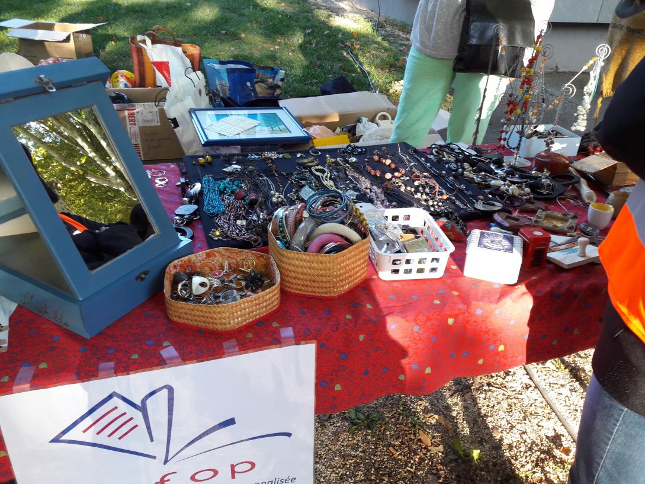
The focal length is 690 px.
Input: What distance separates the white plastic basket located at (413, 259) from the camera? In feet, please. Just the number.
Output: 5.1
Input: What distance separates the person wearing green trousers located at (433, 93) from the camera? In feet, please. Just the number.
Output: 8.2
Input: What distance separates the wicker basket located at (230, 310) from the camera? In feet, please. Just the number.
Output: 4.5
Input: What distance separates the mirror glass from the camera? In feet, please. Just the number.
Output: 4.4
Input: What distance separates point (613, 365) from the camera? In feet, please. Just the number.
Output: 4.2
